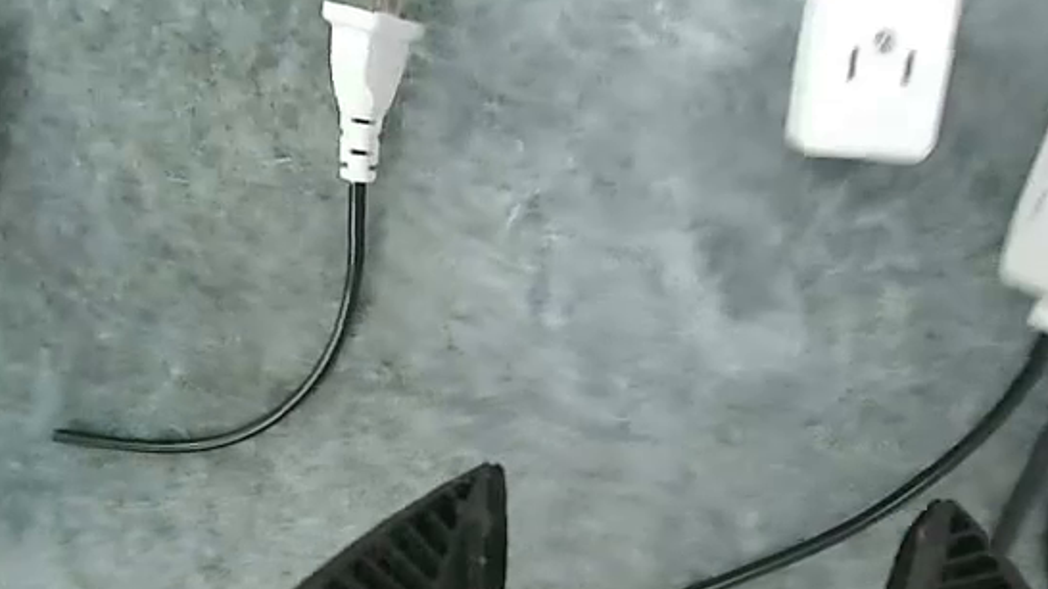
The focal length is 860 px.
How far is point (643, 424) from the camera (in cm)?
22.4
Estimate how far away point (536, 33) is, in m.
0.203
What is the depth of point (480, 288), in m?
0.217
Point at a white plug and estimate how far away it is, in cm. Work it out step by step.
Position in the image: (885, 2)
Edges: (805, 15), (955, 41)
Size in the image = √((955 - 805)² + (41 - 15)²) = 152 px
Physical size ≈ 3.2 cm
Depth = focal length × physical size / size in the image = 860 × 3.2 / 152 = 18.1 cm
